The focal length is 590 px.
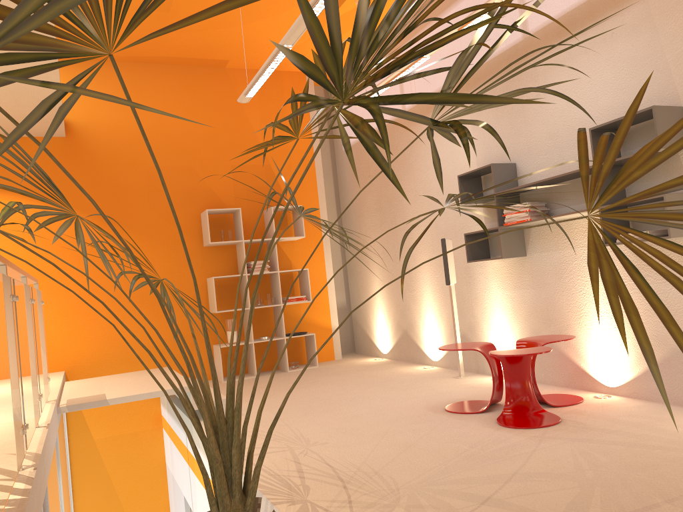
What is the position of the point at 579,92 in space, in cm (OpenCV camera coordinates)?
(173, -119, 429)

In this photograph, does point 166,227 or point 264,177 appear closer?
point 166,227

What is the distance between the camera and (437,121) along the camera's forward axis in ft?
5.64

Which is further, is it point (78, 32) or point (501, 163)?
point (501, 163)

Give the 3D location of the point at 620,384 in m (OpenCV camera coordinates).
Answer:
(1.96, 0.90, 4.16)

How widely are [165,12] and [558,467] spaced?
537cm

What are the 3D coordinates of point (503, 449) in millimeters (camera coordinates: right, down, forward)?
(886, 1058, 3239)

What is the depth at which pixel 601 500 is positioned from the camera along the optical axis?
2.43m

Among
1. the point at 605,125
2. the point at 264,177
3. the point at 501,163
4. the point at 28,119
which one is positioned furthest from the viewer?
the point at 264,177

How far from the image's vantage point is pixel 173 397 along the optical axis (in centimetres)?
608

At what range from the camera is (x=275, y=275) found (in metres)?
7.23

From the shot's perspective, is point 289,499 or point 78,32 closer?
point 78,32

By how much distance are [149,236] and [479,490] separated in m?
5.30

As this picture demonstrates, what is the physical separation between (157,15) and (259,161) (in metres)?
2.18

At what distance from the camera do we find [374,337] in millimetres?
7628

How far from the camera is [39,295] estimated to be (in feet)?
13.3

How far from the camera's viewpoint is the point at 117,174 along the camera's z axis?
6846 mm

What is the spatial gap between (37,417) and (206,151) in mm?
4675

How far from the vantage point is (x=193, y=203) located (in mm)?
7174

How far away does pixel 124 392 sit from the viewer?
476cm

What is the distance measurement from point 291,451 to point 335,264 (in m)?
4.88

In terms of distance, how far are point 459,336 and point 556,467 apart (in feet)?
8.92

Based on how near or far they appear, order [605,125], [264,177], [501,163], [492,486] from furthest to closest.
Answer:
[264,177], [501,163], [605,125], [492,486]
